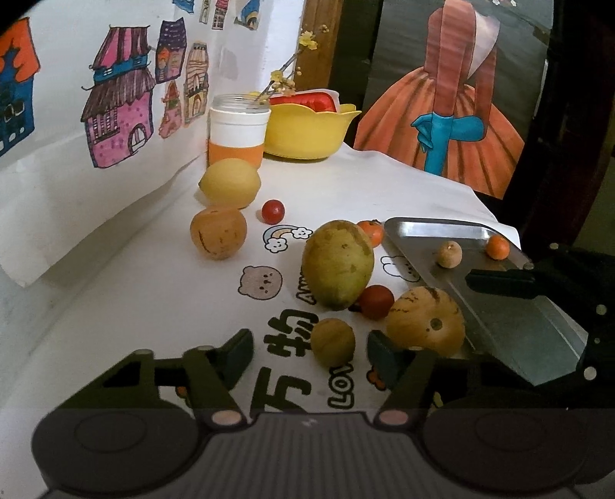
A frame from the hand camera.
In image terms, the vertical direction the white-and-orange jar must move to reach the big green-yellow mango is down.
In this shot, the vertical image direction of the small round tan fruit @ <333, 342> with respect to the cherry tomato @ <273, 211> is down.
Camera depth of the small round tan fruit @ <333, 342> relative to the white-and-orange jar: closer.
